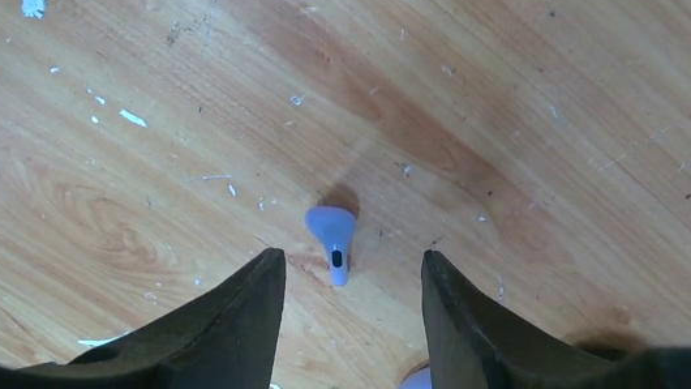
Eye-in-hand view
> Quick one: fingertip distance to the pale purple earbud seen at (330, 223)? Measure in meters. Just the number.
0.020
